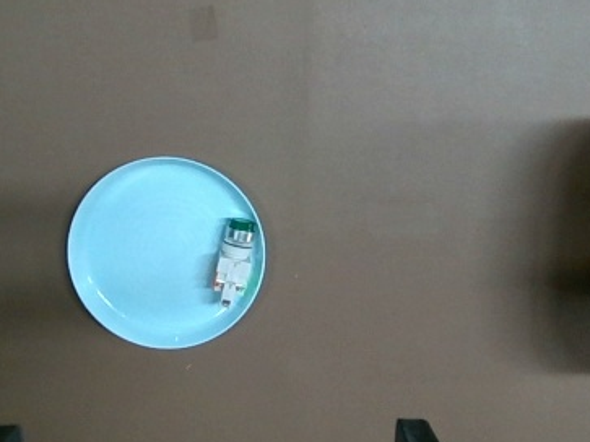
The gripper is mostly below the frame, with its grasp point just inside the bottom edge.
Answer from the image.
Question: Does the plate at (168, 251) lie left or right of the jaws?
Answer: left

Question: How far is the component from where the fingertips are, in centimetres? Just the number.
Answer: 40.8

